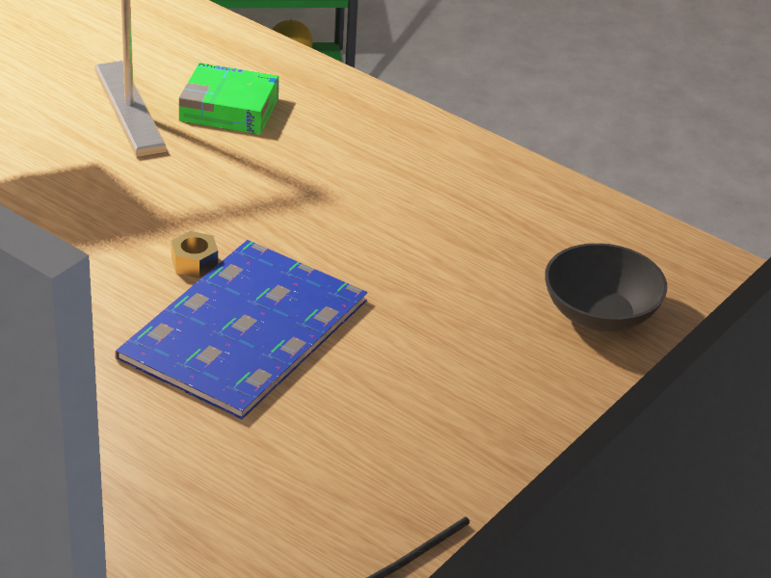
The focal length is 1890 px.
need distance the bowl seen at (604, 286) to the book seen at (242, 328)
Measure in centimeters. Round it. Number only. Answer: 33
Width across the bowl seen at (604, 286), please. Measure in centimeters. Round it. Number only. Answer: 10
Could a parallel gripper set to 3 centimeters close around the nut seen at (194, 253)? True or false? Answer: false
